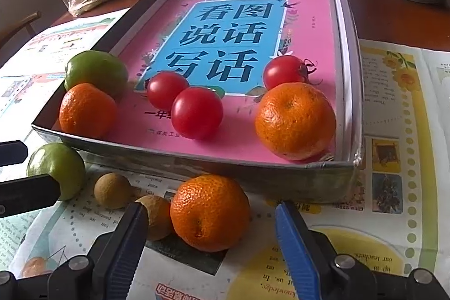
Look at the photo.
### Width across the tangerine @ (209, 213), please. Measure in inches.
Close to 1.5 in.

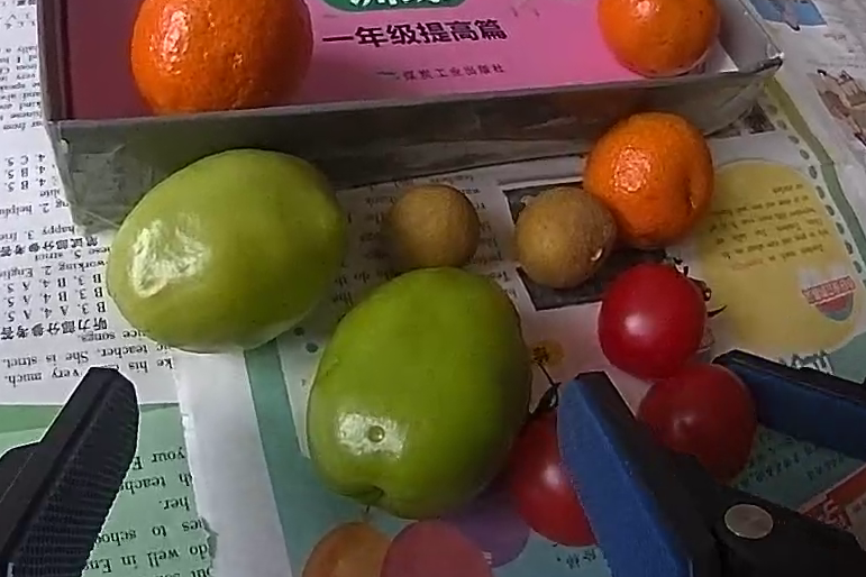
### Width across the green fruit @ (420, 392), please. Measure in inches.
Close to 1.6 in.

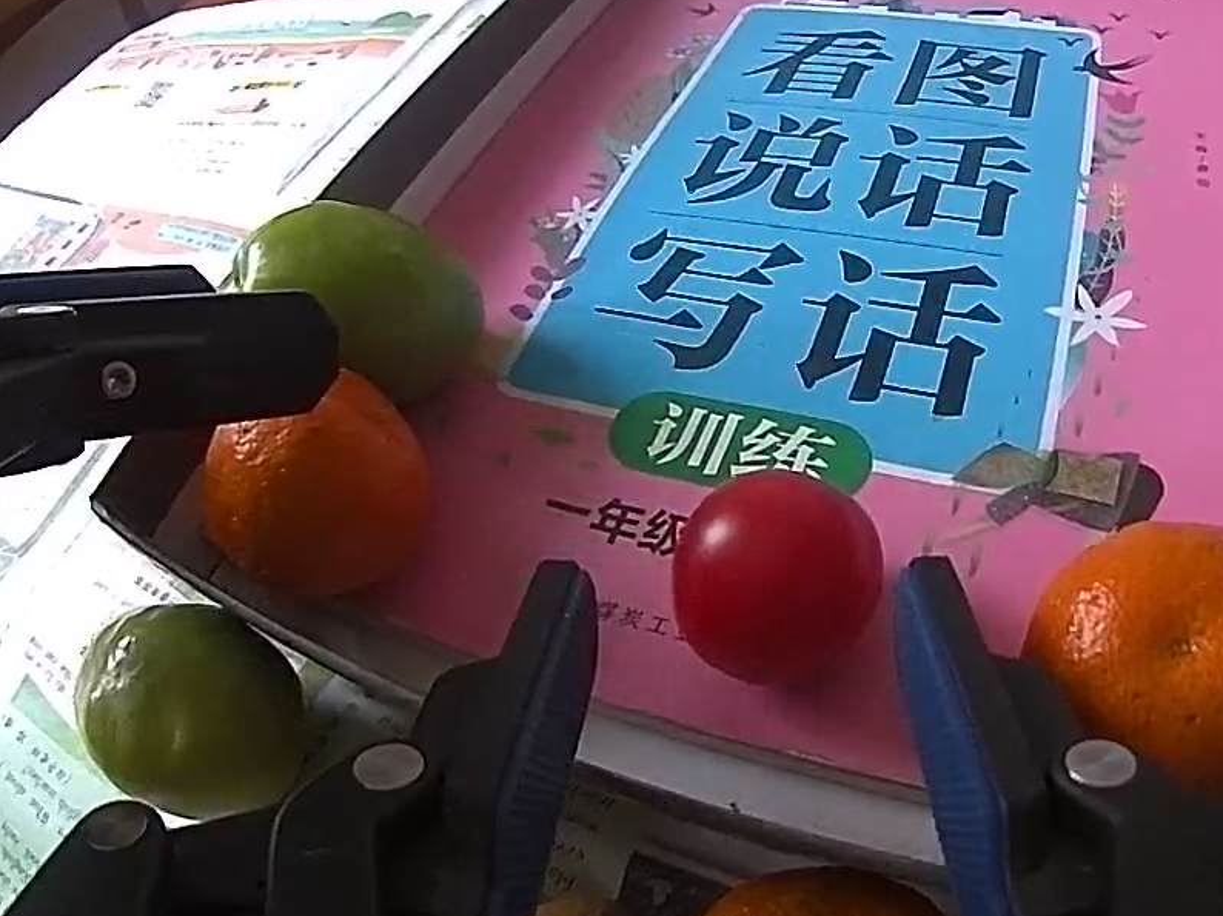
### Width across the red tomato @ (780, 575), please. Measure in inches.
Close to 1.2 in.

